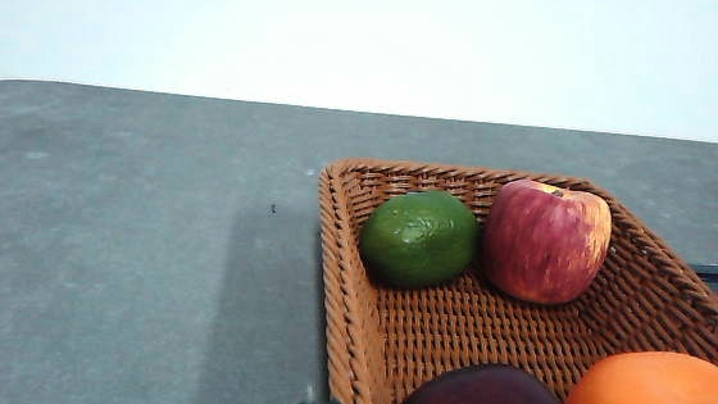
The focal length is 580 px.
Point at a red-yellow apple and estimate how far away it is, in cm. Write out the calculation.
Location: (545, 241)
Opposite edges: (532, 300), (556, 187)
Span in the image = sqrt((556 - 532)^2 + (300 - 187)^2) = 116 px
Physical span ≈ 6.7 cm
Depth = focal length * physical span / span in the image = 580 * 6.7 / 116 = 33.5 cm
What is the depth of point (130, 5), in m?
0.649
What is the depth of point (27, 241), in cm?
39.2
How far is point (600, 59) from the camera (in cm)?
68.7
